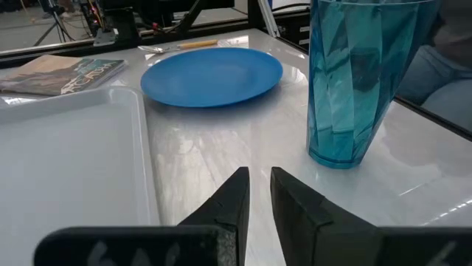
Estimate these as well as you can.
Lateral offset direction of the cup relative to the TCP: left or right? Use a full sentence.

The lateral correction needed for the cup is to the right.

Which is closer to the end-of-arm tool, the tray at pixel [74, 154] or the plate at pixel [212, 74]? Use a full sentence.

Of the plate and the tray, the fingertips are closer to the tray.

How far in the gripper's pointing direction does the cup lie beyond the fingertips? Use a full sentence.

Only counting the approach direction, the cup is forward of the fingertip plane by 4.0 in.

